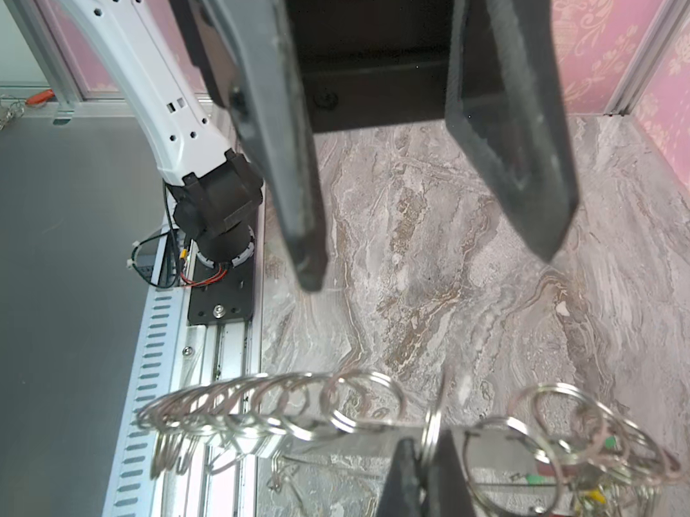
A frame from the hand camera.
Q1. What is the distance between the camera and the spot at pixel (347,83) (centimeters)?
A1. 12.5 centimeters.

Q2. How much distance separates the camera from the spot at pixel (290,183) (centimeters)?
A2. 6.8 centimeters.

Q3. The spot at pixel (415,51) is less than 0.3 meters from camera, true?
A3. Yes.

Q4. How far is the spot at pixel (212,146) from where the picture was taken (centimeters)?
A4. 47.2 centimeters.

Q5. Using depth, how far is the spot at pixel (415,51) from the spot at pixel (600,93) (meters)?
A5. 0.904 meters.

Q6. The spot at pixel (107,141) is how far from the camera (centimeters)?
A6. 71.6 centimeters.

